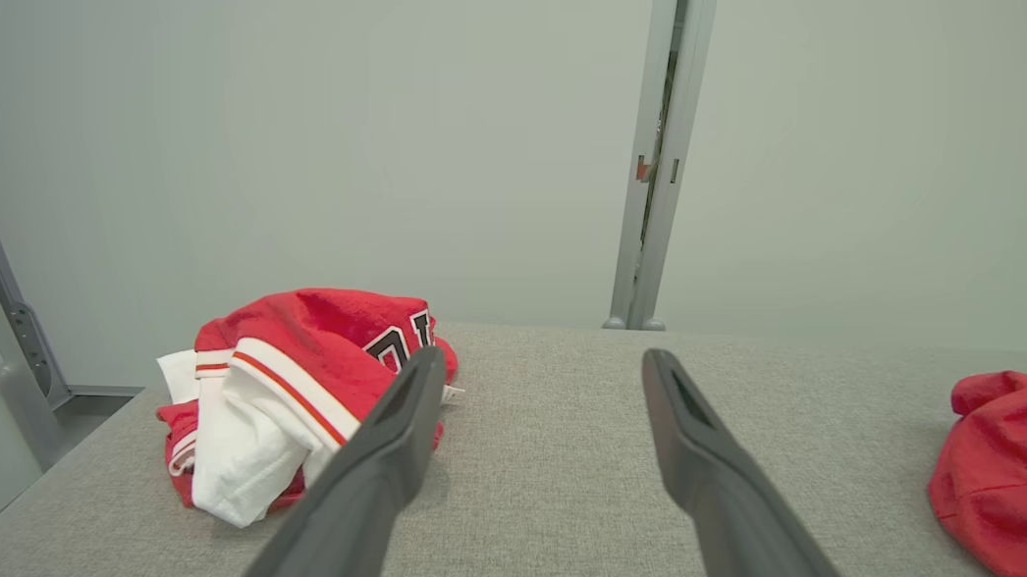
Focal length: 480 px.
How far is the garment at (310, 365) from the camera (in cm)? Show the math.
Actual size: about 15.4 cm
Edges: (171, 472), (400, 297)
Size in the image = sqrt((400 - 171)^2 + (472 - 297)^2) = 288 px
Distance = focal length * actual size / size in the image = 480 * 15.4 / 288 = 25.7 cm
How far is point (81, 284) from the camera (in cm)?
73.7
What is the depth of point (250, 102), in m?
0.635
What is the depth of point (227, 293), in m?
0.755
